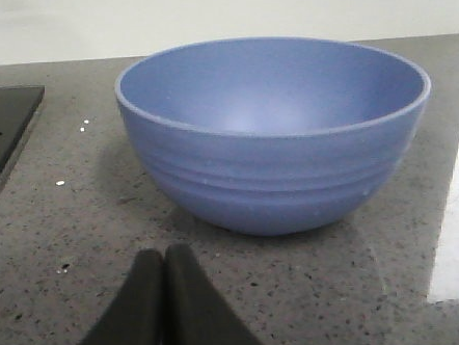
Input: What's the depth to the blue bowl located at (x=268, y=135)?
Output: roughly 7.5 inches
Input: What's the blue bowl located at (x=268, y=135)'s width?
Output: roughly 4.8 inches
